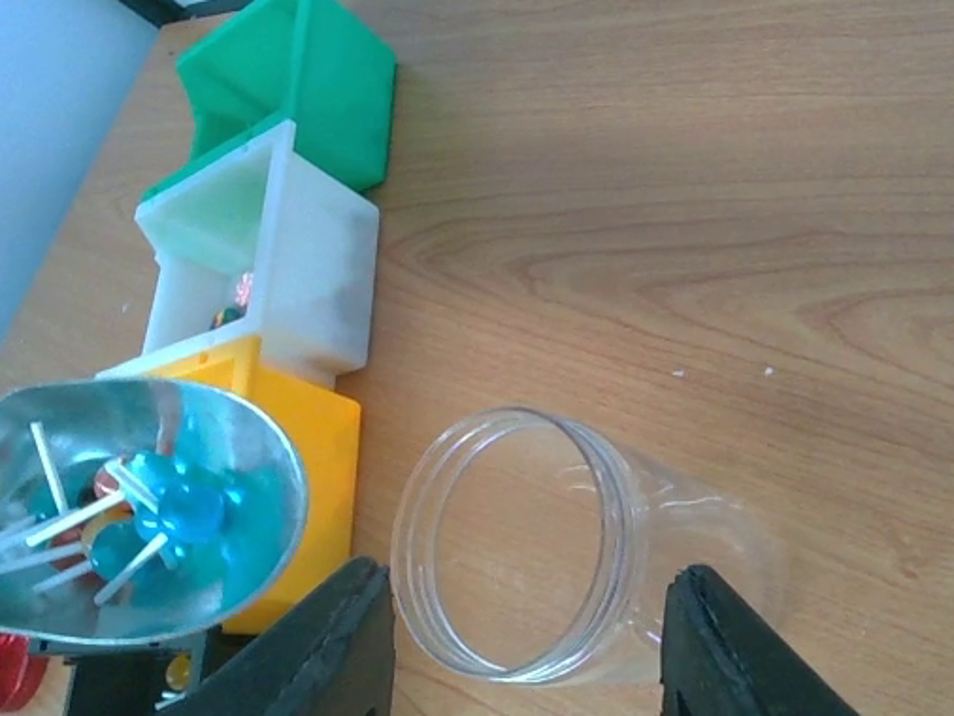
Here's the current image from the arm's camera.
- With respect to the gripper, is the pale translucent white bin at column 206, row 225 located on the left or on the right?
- Left
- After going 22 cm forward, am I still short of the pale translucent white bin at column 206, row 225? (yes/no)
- Yes
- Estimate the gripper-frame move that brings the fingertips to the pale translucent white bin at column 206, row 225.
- Left 19.9 cm / down 5.6 cm / forward 35.2 cm
